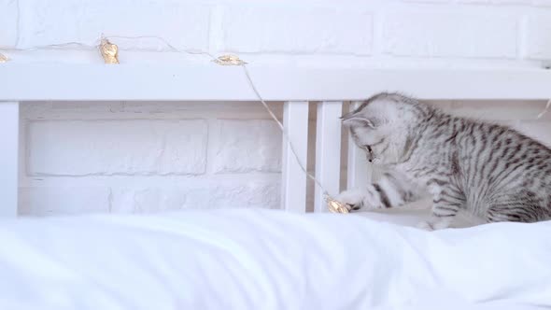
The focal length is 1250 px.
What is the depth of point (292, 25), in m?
1.74
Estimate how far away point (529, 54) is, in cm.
188.3
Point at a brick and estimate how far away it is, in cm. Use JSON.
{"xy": [117, 147], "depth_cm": 170.4}
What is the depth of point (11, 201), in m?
1.57
